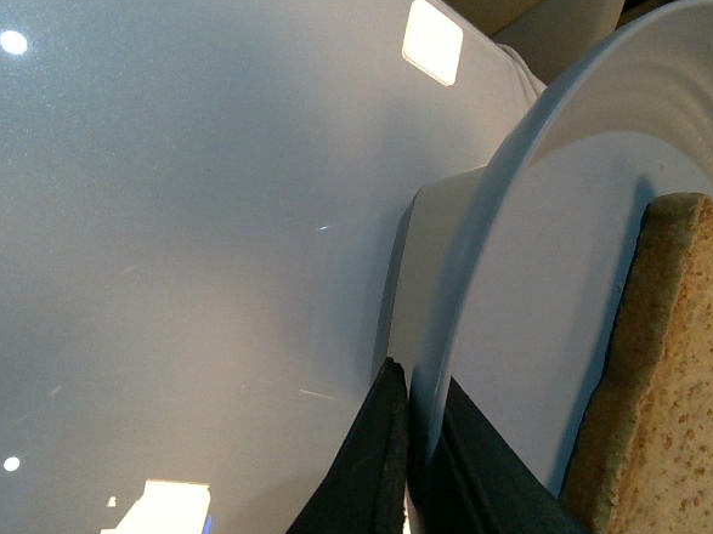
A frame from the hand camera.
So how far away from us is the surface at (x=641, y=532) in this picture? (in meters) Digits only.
0.123

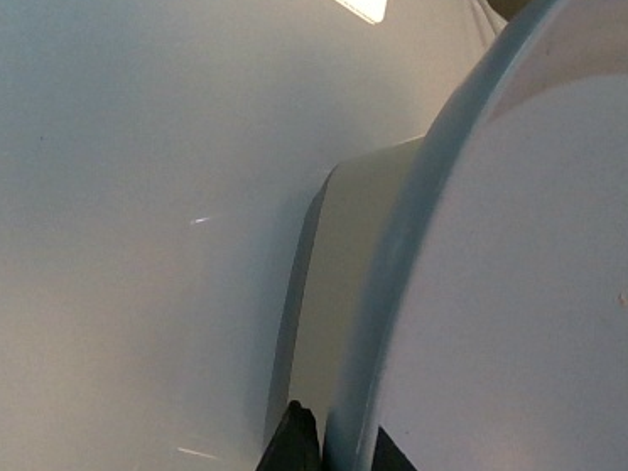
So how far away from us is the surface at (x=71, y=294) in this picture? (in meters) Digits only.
0.388

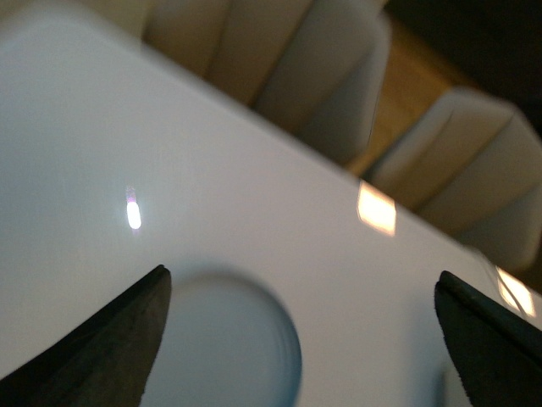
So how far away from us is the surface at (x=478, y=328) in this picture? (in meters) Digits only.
0.081

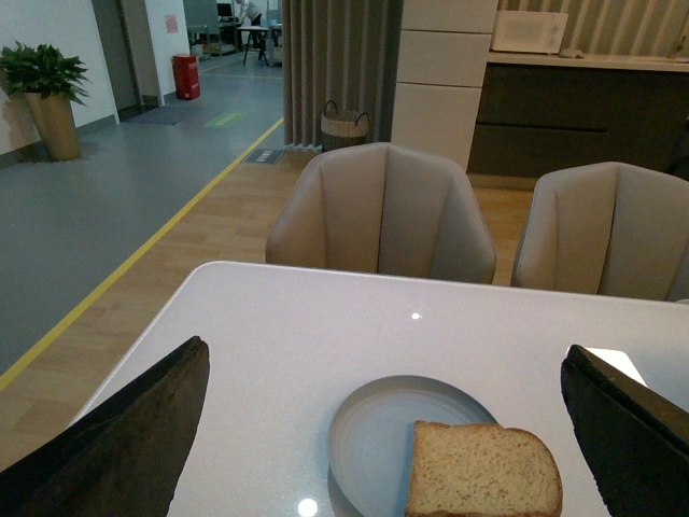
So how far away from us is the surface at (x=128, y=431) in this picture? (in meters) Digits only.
0.069

